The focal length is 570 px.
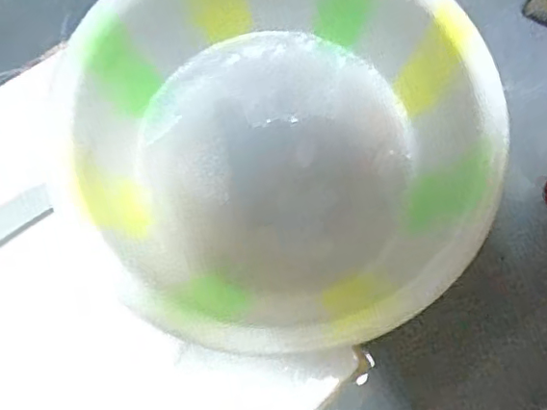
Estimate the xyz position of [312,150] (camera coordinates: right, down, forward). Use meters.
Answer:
(0.039, -0.053, 0.554)

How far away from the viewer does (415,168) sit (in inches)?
20.95

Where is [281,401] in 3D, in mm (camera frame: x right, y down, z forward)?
(8, 171, 502)

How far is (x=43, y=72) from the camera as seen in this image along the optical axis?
58.9 cm

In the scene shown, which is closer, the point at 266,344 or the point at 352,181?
the point at 266,344

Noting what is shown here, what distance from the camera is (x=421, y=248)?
46.4cm

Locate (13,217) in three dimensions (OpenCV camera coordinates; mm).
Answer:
(-257, 11, 584)

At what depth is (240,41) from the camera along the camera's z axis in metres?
0.563

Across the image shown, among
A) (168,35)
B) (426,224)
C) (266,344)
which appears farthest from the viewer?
(168,35)

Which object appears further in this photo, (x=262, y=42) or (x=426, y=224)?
(x=262, y=42)

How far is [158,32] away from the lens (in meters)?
0.533

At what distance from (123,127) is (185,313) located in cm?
19.1

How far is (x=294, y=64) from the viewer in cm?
56.5

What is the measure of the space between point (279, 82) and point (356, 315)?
0.835 feet

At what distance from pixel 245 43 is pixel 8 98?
0.245 m

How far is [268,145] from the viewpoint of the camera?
0.555 meters

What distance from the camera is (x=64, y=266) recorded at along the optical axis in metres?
0.565

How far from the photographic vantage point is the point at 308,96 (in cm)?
56.1

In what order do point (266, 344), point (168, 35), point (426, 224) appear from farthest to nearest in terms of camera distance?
point (168, 35)
point (426, 224)
point (266, 344)

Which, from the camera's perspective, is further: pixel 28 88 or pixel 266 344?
pixel 28 88

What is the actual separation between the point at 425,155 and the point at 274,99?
0.511ft

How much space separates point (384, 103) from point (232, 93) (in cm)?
15.0

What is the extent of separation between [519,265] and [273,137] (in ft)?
0.868
